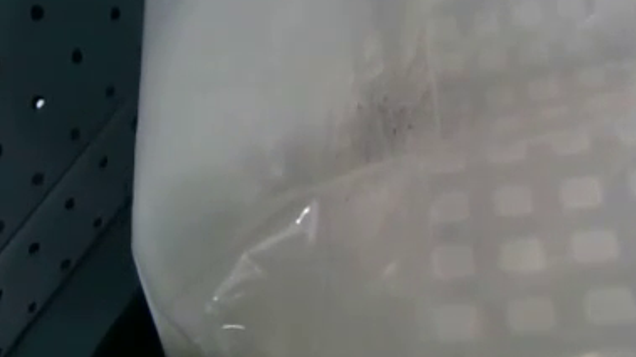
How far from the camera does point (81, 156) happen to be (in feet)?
0.87

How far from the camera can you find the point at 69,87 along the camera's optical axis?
24.8cm

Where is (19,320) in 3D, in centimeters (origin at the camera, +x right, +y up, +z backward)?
(-14.0, -6.7, -26.7)

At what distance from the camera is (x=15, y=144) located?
0.24 metres

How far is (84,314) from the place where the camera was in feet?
0.92

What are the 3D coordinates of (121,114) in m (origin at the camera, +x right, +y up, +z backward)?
(-0.094, 0.031, -0.275)

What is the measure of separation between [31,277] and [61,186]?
45 mm

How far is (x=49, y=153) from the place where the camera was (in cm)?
25.0

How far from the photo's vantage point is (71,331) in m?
0.28

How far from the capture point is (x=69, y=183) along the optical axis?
0.26m

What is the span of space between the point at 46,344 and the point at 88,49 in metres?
0.14

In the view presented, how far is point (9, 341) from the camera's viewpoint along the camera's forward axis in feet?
0.87

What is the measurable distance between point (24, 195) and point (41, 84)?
48 mm

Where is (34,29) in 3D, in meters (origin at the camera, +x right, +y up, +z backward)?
(-0.110, 0.058, -0.226)

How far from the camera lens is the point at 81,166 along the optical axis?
0.872 ft
